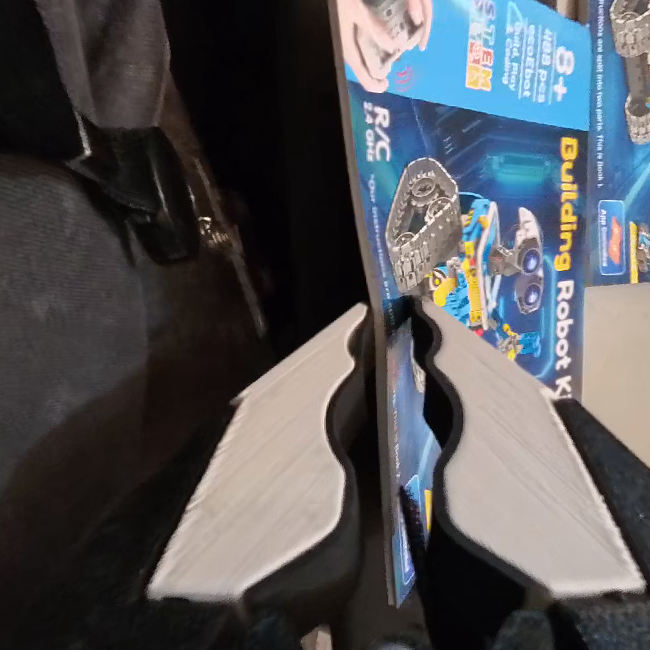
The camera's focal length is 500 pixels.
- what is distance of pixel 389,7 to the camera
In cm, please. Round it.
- 14 centimeters
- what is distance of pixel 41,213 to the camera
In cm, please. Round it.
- 12 centimeters
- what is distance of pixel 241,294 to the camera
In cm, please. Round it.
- 22 centimeters
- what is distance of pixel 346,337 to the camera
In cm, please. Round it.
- 12 centimeters
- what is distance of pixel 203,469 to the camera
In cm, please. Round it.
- 8 centimeters
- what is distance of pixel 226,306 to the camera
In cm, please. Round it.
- 21 centimeters
